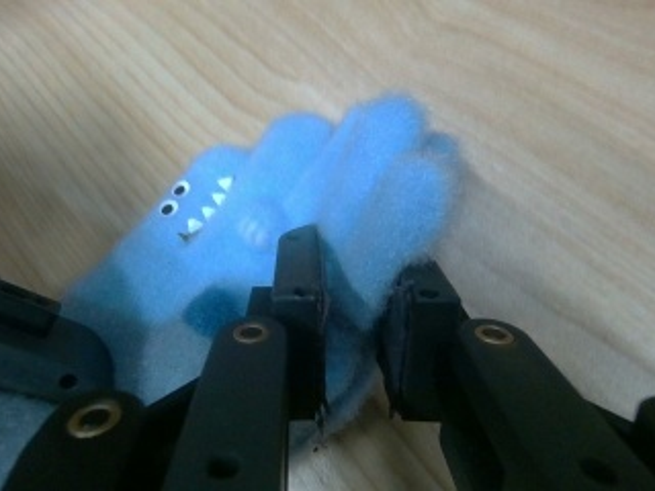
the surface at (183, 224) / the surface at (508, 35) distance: 5 in
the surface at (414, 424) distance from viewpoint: 4 in
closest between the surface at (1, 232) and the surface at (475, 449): the surface at (475, 449)
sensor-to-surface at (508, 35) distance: 6 in
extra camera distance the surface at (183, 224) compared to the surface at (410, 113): 1 in
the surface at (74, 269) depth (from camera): 5 in
